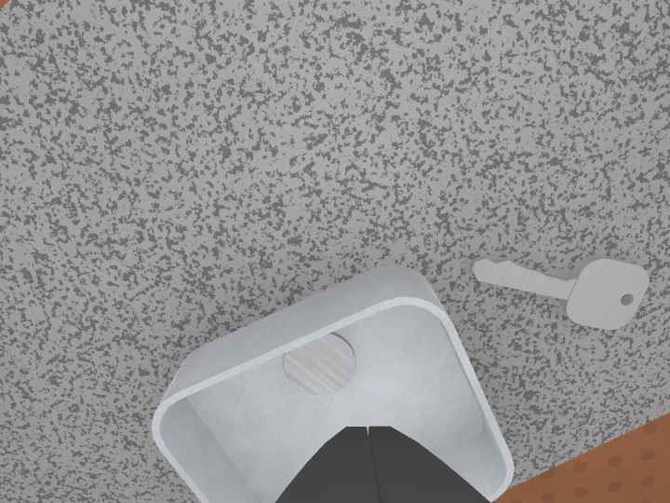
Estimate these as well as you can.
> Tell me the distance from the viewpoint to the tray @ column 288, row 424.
That's 14.7 cm.
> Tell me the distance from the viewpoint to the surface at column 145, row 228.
That's 12.6 cm.
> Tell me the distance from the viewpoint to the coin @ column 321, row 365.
That's 13.7 cm.
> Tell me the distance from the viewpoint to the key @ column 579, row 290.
That's 13.2 cm.
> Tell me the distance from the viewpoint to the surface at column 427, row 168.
That's 12.2 cm.
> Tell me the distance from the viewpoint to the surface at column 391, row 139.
That's 11.9 cm.
